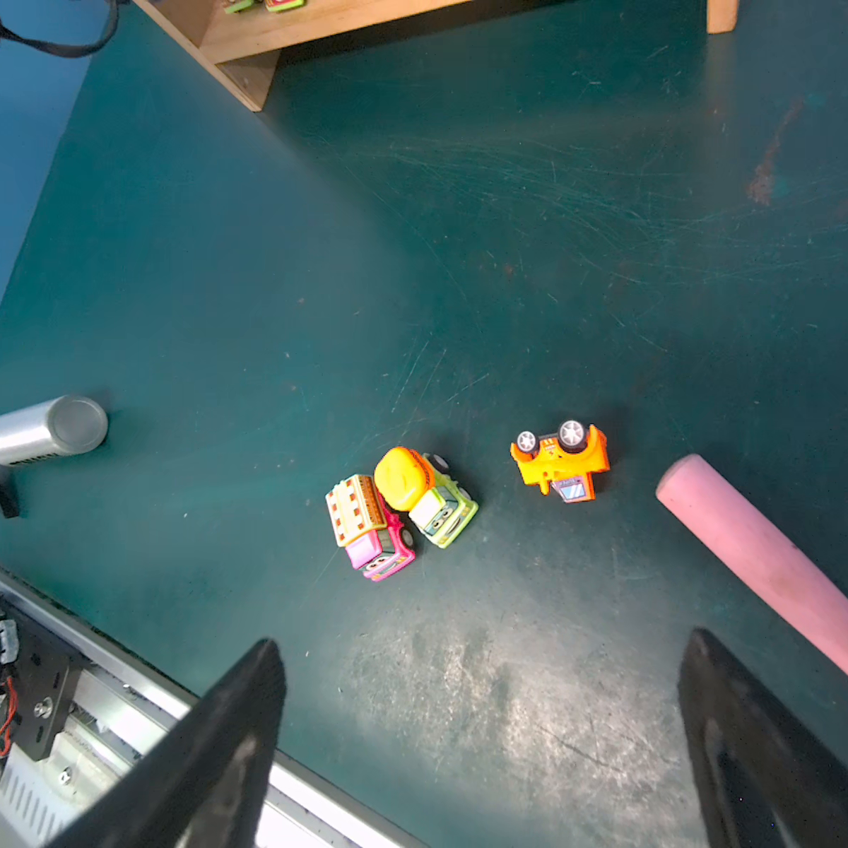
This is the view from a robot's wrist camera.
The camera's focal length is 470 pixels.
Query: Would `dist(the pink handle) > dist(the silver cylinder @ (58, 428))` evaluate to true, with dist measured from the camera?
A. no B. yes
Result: A
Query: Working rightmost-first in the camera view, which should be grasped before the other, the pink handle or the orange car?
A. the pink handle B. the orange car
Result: A
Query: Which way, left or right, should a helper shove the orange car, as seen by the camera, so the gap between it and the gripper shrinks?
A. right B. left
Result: B
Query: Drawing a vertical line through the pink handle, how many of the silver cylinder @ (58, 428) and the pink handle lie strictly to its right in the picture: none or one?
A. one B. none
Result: B
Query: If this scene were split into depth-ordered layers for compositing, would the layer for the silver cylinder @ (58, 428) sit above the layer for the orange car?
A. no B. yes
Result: A
